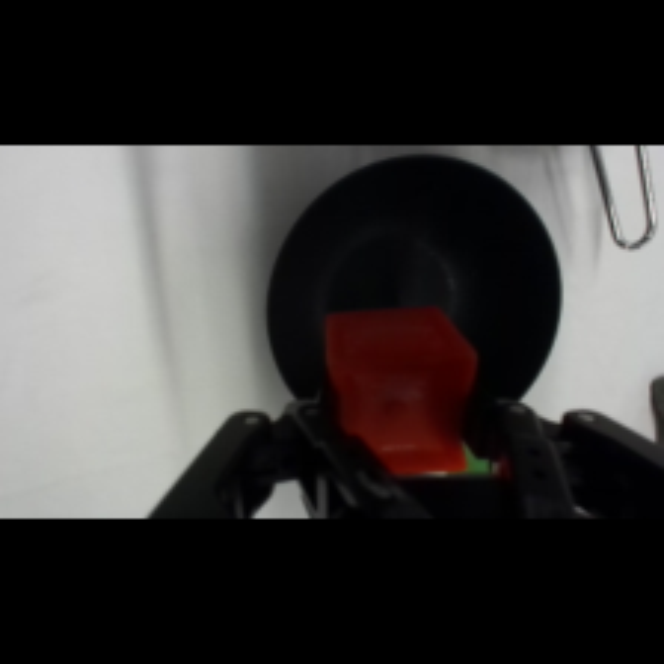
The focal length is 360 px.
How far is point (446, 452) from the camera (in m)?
0.138
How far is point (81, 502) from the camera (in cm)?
28.7
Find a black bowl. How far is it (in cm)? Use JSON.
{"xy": [452, 235], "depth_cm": 24.9}
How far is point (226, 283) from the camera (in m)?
0.260
